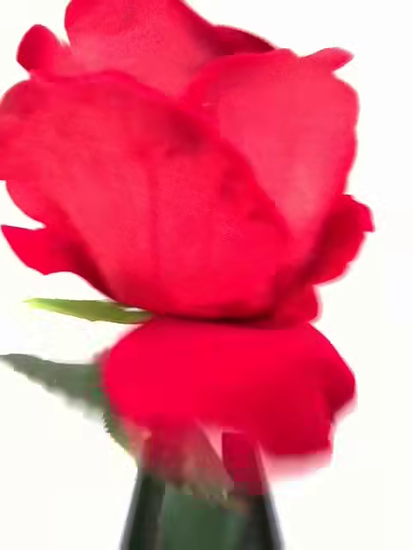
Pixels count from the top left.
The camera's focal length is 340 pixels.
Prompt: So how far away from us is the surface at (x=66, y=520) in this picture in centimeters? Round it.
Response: Depth: 12 centimetres.

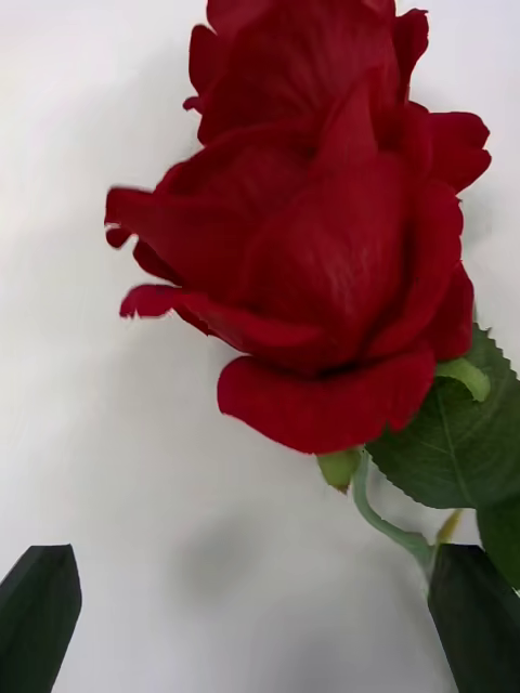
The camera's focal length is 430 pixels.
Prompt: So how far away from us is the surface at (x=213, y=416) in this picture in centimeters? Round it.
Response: Depth: 16 centimetres.

